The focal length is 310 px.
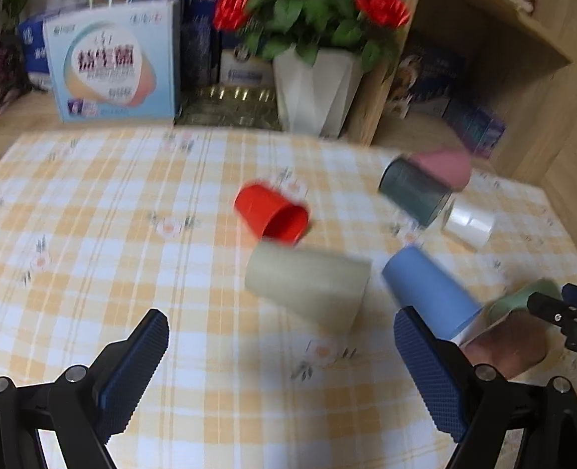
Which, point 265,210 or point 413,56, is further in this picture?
point 413,56

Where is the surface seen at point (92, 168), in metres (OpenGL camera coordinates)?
(-0.292, 0.097, -0.383)

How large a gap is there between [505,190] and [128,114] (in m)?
0.815

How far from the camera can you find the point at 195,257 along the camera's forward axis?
32.0cm

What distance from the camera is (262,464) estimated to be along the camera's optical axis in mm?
199

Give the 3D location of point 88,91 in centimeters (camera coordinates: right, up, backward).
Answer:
(-39.4, 28.0, -46.3)

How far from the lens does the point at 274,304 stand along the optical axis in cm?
30.1

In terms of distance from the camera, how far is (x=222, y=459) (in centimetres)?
19.6

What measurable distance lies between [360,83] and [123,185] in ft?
1.385

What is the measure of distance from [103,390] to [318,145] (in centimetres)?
49.1

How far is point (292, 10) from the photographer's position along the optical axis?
288 millimetres

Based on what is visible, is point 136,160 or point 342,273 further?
point 136,160

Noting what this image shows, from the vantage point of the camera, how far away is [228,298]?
296 mm

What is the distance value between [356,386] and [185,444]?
0.161 metres

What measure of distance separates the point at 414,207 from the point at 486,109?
49.1 centimetres

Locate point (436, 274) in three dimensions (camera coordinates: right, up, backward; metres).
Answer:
(0.148, -0.041, -0.282)

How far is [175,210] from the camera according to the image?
35.9 cm

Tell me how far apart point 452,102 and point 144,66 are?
0.786m

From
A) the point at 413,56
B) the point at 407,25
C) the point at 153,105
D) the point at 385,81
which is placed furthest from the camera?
the point at 413,56

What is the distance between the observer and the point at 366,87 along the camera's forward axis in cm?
47.0

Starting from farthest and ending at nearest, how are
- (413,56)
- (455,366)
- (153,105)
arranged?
(413,56) → (153,105) → (455,366)

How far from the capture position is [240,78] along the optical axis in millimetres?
670

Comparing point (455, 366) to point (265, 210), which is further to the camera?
point (265, 210)
